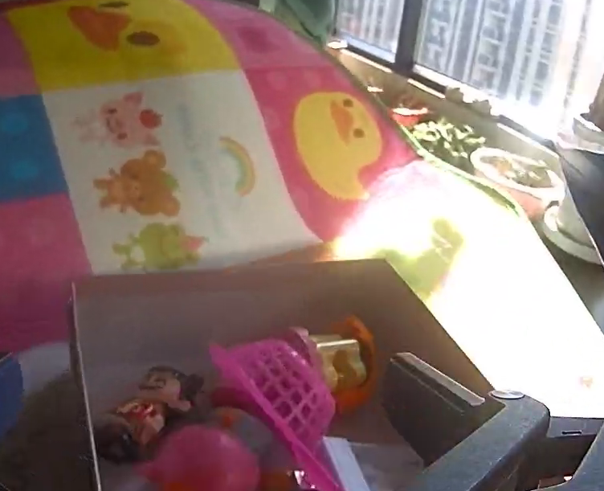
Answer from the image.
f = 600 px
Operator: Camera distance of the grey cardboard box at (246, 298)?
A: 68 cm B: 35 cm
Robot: B
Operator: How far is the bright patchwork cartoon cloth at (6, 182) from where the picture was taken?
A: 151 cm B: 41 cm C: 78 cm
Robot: B
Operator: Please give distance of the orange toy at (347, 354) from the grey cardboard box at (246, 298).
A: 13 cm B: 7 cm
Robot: B
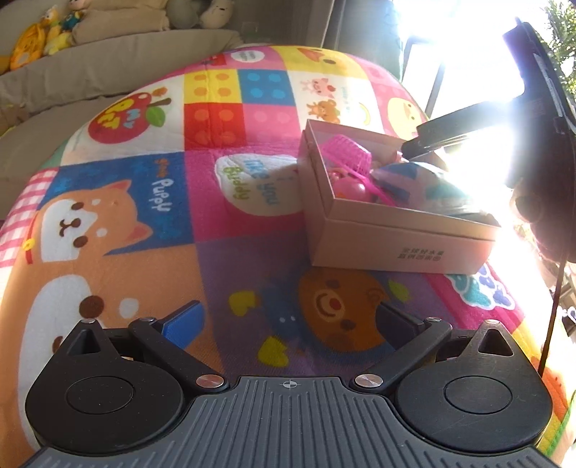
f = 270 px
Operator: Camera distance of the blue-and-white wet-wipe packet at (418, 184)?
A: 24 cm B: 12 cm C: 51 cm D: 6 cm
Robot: A
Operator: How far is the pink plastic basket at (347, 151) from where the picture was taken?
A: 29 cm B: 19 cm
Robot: A
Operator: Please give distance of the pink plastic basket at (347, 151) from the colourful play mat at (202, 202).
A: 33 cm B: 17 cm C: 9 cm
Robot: B
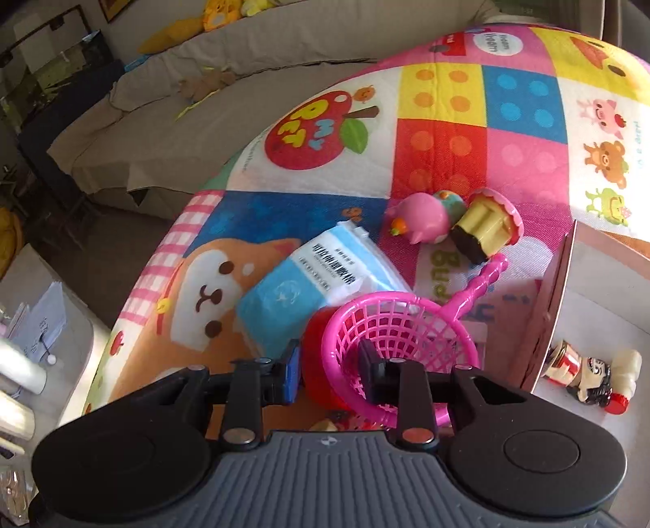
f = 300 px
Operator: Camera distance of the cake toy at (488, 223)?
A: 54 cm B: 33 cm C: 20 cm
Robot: C
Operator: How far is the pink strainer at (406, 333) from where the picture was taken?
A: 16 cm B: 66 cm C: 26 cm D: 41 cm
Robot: A
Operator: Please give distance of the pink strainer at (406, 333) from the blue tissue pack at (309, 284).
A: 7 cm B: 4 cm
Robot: A
